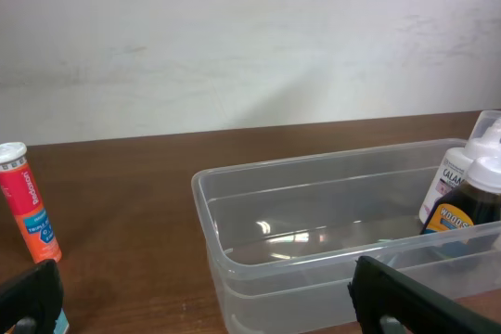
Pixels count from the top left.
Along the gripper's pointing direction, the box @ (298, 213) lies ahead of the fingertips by 216 mm.
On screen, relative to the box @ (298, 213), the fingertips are lower.
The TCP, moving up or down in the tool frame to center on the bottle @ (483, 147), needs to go 36 mm down.
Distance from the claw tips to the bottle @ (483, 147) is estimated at 330 mm.
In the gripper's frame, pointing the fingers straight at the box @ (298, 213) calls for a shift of 100 mm to the right and 127 mm down.
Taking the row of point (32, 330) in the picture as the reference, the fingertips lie above it.
